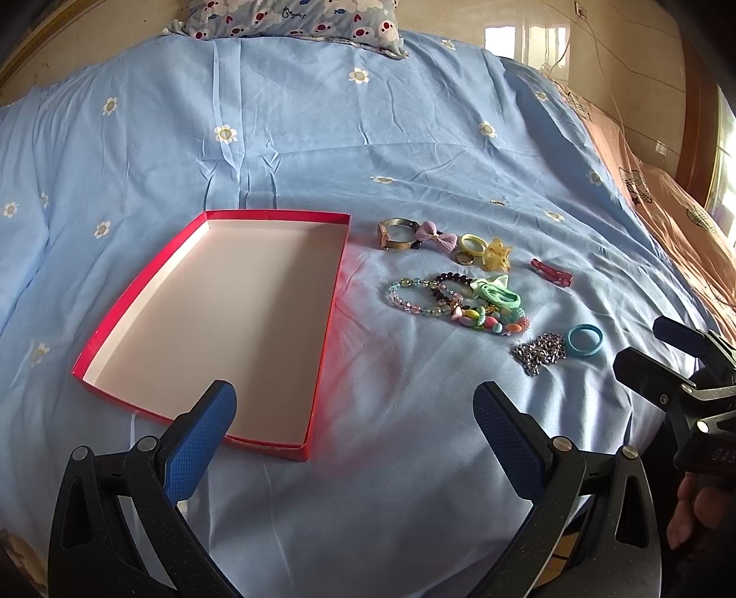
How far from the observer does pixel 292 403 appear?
18.1 centimetres

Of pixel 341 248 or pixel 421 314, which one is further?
pixel 341 248

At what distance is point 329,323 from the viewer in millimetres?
214

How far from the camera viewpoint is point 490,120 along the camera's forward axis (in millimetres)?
537

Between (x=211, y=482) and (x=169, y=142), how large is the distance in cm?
58.8

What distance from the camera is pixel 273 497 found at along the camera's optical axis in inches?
5.16

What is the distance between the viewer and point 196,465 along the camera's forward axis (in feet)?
0.222

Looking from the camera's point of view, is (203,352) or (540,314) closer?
(203,352)

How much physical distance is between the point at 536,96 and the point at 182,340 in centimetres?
98.4

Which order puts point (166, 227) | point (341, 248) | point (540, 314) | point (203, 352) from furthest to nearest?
point (166, 227) > point (341, 248) > point (540, 314) > point (203, 352)

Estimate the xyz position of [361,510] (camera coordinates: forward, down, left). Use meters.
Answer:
(0.125, 0.114, -0.004)

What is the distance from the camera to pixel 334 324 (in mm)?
238

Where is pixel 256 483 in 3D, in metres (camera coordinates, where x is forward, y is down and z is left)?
(0.138, 0.108, 0.059)

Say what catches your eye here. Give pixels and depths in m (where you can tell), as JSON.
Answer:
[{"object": "orange cover", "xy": [666, 207]}, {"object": "silver chain", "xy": [539, 352]}, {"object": "red clip", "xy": [550, 272], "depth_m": 0.281}, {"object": "empty red tray", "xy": [110, 322]}, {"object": "purple bow", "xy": [444, 239], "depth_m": 0.317}, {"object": "blue hair tie", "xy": [583, 339]}]

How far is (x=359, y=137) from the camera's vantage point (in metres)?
0.522

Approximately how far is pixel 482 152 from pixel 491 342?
54.4 cm

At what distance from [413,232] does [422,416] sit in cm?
25.3

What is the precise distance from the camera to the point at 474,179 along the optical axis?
1.674ft
